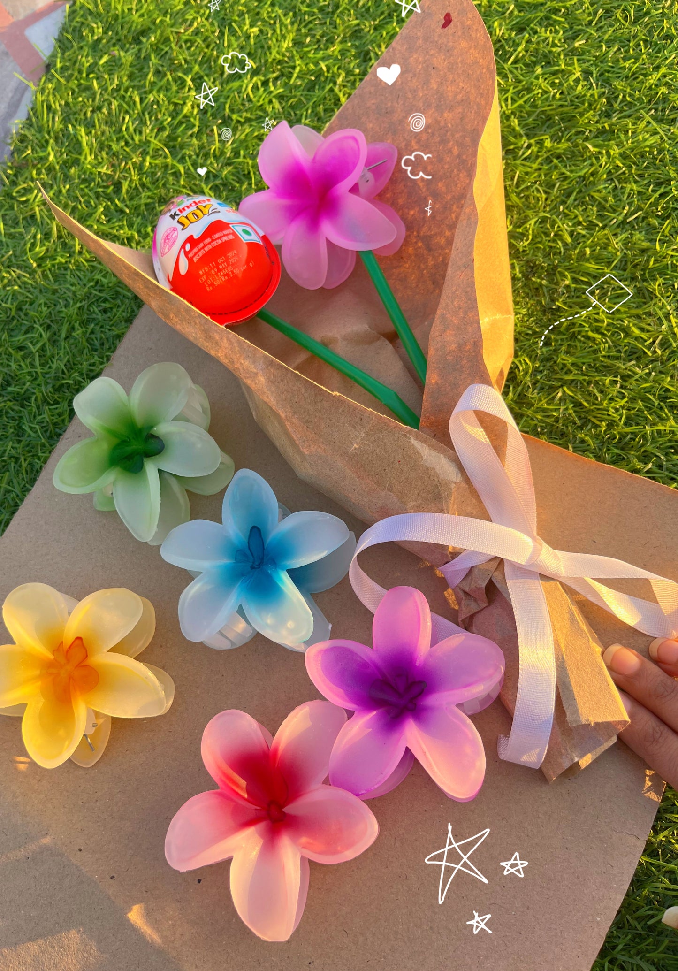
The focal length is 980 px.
distance between the green flower hair claw clip at (x=145, y=451) and the blue flower hair claw clip at (x=257, y=568): 2.7 in
the green flower hair claw clip at (x=145, y=451) distance to camera: 15.3 in
distance from camera to the green plastic stem at (x=344, y=368): 15.1 in
the ribbon tail at (x=530, y=672) or pixel (x=540, y=398) in front: the ribbon tail at (x=530, y=672)
depth reading for the kinder joy egg: 14.3 in
closer to viewer the blue flower hair claw clip at (x=257, y=568) vs pixel (x=609, y=248): the blue flower hair claw clip at (x=257, y=568)
depth reading for pixel (x=643, y=3): 18.7 in
depth to pixel (x=152, y=143): 19.2 in
